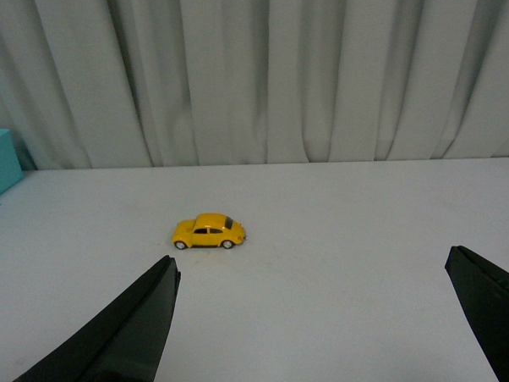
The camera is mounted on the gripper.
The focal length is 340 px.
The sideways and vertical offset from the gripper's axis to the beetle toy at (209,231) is 4 in left and 8 in down.
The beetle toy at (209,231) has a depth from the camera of 18 in.
